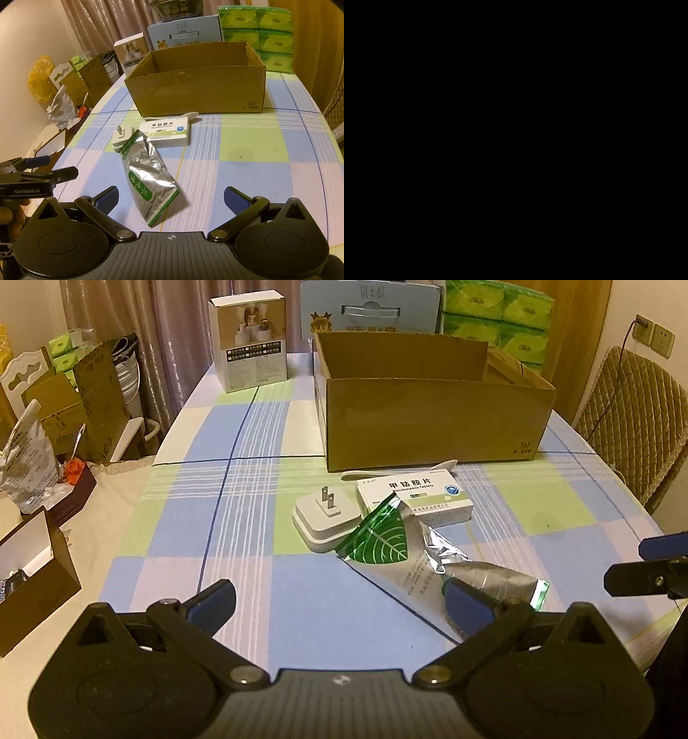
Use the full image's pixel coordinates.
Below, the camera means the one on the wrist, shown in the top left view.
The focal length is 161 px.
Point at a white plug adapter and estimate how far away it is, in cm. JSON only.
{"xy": [121, 135], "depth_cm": 38.2}
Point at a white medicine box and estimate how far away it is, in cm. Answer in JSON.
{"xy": [167, 132], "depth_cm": 36.3}
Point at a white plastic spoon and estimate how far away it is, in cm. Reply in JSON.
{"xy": [189, 115], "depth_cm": 38.8}
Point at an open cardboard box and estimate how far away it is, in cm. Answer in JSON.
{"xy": [198, 90], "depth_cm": 35.7}
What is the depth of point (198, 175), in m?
0.31
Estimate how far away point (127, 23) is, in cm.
120.4
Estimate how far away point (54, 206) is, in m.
0.07
